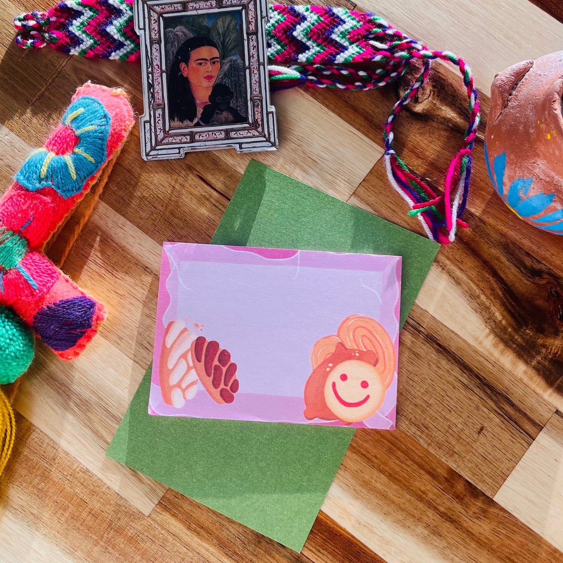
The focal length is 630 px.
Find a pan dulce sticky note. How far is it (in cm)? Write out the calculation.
Position in the image: (277, 335)
Edge pixels: (157, 329), (397, 342)
Apparent size = sqrt((397 - 157)^2 + (342 - 329)^2) = 240 px
Real size: about 10.1 cm
Depth = focal length * real size / apparent size = 630 * 10.1 / 240 = 26.5 cm
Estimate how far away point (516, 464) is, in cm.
26.3
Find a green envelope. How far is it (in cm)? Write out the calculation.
Position in the image: (267, 451)
Edge pixels: (219, 510), (332, 197)
Apparent size = sqrt((332 - 219)^2 + (510 - 197)^2) = 333 px
Real size: about 14.1 cm
Depth = focal length * real size / apparent size = 630 * 14.1 / 333 = 26.7 cm
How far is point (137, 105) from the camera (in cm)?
26.7
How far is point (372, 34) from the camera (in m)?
0.26
